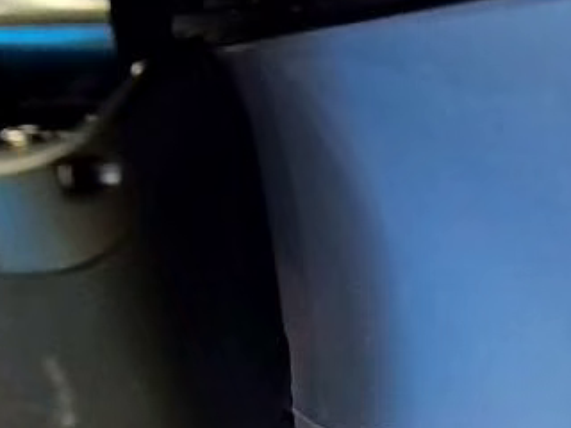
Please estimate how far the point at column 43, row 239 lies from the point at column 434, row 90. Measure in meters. Estimated: 0.045 m.
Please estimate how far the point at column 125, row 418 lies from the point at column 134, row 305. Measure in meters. Estimated: 0.016 m.
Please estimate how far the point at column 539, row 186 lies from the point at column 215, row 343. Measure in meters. Estimated: 0.045 m.
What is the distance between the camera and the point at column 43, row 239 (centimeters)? Its depth is about 5.6 cm.
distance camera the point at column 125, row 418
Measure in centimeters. About 6.7 cm from the camera.
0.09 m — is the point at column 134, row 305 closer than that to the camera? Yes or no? Yes.
